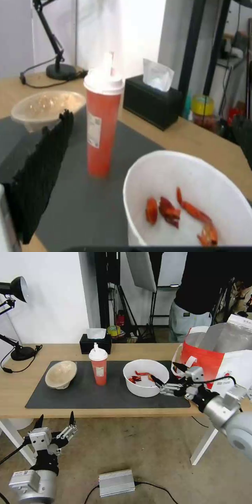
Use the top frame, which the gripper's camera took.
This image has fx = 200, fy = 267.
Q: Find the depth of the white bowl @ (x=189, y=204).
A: 436 millimetres
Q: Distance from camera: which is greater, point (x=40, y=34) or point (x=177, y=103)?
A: point (x=40, y=34)
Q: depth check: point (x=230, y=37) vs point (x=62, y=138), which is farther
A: point (x=230, y=37)
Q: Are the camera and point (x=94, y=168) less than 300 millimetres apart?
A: no
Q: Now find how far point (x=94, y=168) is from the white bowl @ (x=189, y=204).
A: 233 millimetres
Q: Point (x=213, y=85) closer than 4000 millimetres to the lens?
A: yes
